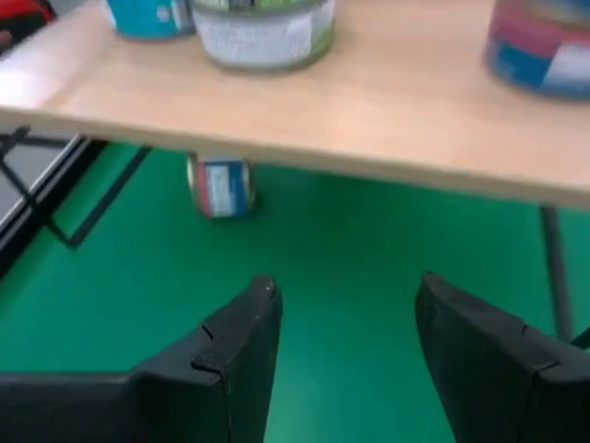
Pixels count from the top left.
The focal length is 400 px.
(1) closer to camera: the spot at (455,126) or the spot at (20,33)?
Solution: the spot at (455,126)
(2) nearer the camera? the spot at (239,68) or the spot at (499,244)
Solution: the spot at (239,68)
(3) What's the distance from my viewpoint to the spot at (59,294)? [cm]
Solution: Somewhere near 33.6 cm.
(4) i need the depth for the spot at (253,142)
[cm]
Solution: The spot at (253,142) sits about 20.5 cm away.
